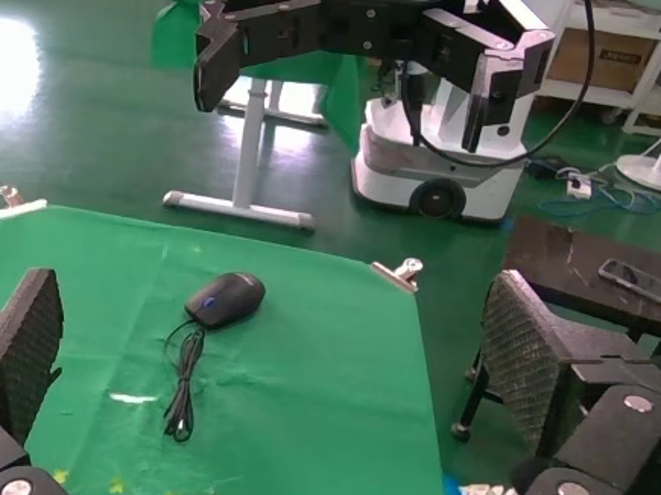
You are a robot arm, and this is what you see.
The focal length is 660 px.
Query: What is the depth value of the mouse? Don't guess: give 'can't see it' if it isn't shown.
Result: 757mm
